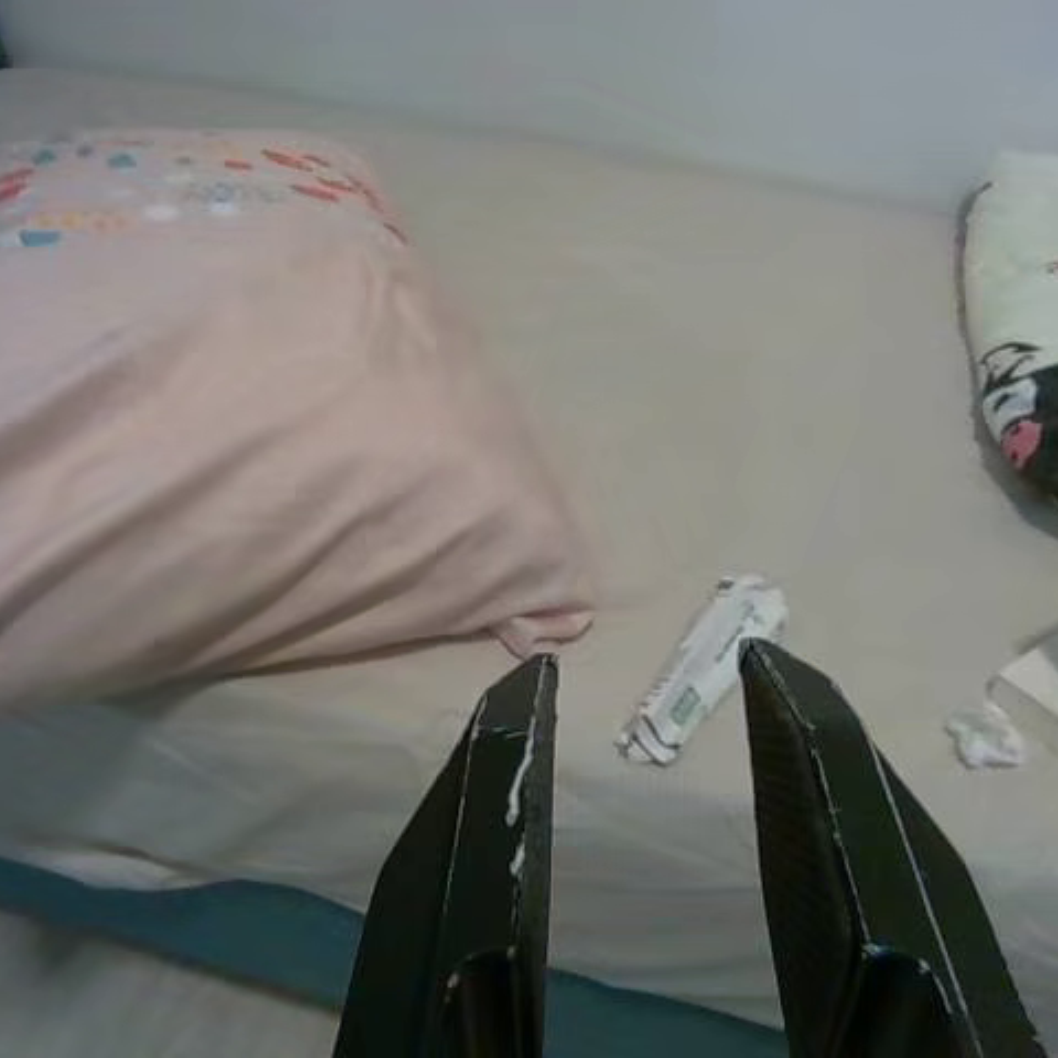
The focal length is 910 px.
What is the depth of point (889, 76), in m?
0.94
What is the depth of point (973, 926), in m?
0.07
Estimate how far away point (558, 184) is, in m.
0.97
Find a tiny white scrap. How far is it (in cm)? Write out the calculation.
Location: (984, 735)
Edge pixels: (956, 748), (1017, 729)
Apparent size = √((1017 - 956)² + (748 - 729)²) = 64 px
Actual size ≈ 3.3 cm
Depth = focal length × actual size / apparent size = 910 × 3.3 / 64 = 46.9 cm
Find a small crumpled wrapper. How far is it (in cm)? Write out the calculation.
Location: (699, 666)
Edge pixels: (676, 655), (729, 691)
Apparent size = √((729 - 676)² + (691 - 655)²) = 64 px
Actual size ≈ 3.3 cm
Depth = focal length × actual size / apparent size = 910 × 3.3 / 64 = 46.9 cm
